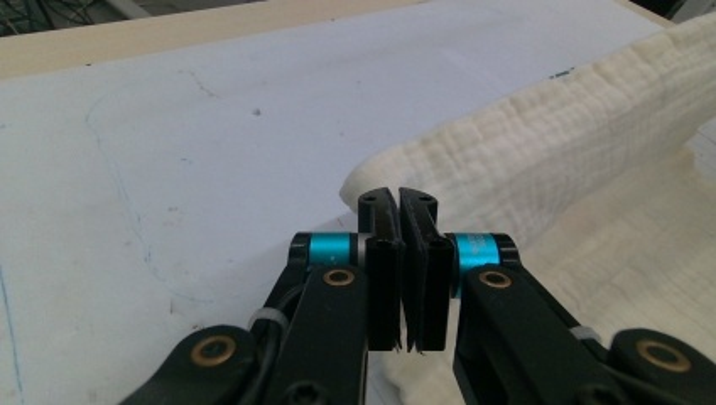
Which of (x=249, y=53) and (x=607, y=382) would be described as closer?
(x=607, y=382)

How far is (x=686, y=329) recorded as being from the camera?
0.19m

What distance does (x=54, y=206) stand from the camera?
18.0 cm

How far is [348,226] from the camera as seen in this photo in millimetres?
200

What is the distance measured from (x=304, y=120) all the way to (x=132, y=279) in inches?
5.46

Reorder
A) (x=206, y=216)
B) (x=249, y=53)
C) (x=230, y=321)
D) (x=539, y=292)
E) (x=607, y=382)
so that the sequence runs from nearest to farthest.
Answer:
1. (x=607, y=382)
2. (x=539, y=292)
3. (x=230, y=321)
4. (x=206, y=216)
5. (x=249, y=53)

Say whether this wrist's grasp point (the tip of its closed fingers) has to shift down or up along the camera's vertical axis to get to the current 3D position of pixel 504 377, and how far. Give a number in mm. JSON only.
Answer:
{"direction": "down", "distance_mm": 19}

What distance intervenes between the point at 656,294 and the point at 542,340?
204 millimetres

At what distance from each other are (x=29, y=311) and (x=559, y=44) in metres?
0.47

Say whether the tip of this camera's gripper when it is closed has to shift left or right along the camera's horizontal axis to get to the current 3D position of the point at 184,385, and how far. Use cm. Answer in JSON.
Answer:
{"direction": "left", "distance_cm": 3.3}

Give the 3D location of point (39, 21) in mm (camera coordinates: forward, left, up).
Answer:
(1348, 1177, 671)

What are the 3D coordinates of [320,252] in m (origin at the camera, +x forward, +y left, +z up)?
(0.084, 0.009, -0.011)

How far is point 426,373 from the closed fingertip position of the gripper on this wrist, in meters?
0.08

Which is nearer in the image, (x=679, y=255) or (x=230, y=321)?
(x=230, y=321)

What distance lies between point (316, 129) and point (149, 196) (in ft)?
0.35

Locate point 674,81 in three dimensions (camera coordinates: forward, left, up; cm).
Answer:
(20.4, -17.7, 6.8)

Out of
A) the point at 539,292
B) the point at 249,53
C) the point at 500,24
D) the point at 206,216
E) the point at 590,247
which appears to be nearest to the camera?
the point at 539,292

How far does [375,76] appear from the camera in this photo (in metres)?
0.29

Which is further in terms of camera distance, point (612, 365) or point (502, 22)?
point (502, 22)

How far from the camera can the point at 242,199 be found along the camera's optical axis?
0.20 m

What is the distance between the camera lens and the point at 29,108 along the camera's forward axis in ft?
0.71

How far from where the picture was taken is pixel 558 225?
223mm

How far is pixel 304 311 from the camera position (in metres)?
0.06

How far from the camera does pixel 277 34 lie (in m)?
0.31

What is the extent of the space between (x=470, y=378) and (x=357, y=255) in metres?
0.03

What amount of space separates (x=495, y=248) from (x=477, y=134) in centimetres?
9.5

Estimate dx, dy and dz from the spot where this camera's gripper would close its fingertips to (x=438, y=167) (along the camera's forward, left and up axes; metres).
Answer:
(0.031, -0.022, 0.021)
